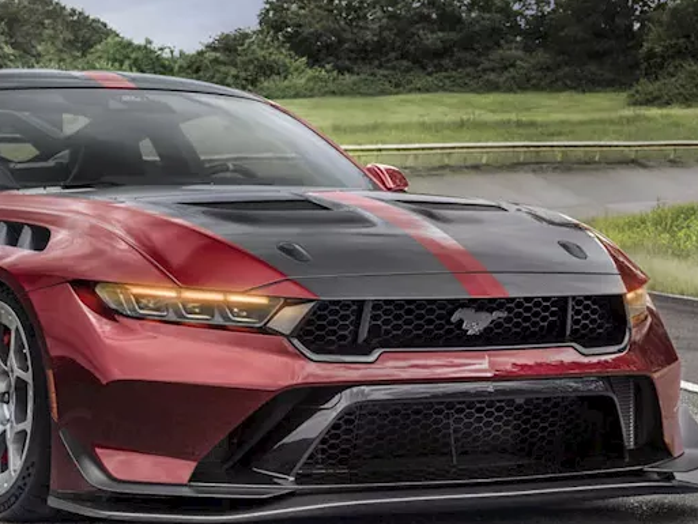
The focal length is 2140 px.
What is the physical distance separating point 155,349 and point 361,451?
64cm

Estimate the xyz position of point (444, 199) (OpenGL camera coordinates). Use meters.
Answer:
(0.30, 0.20, -6.90)

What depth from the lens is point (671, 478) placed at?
21.6 ft

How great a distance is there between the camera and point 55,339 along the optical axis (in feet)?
20.0

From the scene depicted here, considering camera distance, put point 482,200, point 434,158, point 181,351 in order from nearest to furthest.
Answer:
point 181,351, point 482,200, point 434,158

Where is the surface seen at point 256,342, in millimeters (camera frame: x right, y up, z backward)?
(-254, -220, -5878)

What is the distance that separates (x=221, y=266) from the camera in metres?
5.96

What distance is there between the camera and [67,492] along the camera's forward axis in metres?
6.12

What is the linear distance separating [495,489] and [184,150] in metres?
1.87

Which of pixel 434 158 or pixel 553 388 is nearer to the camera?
pixel 553 388

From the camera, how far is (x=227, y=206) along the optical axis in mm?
6423

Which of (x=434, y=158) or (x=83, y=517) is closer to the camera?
(x=83, y=517)

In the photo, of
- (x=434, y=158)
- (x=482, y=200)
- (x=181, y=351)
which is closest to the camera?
(x=181, y=351)

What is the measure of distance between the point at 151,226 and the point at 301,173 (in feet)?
4.73

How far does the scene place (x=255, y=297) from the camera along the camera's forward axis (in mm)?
5916

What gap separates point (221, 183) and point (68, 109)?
630 millimetres

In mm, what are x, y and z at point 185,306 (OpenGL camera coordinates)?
(-454, -125, -5953)

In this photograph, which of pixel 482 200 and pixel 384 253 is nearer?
pixel 384 253

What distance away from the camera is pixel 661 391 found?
6.52 m

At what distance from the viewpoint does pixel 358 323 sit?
596cm

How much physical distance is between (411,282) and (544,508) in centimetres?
123

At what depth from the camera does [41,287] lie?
20.2 ft

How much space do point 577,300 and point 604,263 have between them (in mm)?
204
